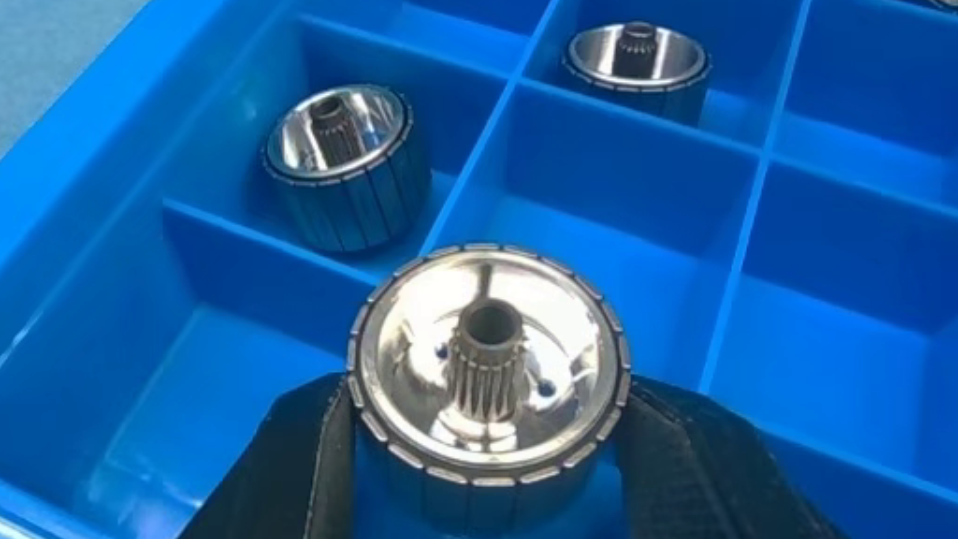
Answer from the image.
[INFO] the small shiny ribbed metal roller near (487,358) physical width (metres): 0.04
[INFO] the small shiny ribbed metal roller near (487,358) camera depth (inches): 4
